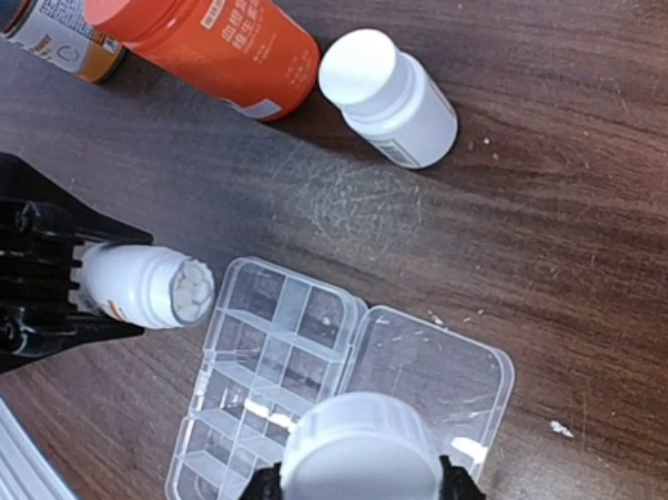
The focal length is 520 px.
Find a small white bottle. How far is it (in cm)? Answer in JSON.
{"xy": [384, 94], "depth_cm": 16.2}
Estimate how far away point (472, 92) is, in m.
0.208
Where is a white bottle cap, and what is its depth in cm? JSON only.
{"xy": [361, 470], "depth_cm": 8.1}
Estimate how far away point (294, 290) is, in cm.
22.6
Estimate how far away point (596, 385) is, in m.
0.159
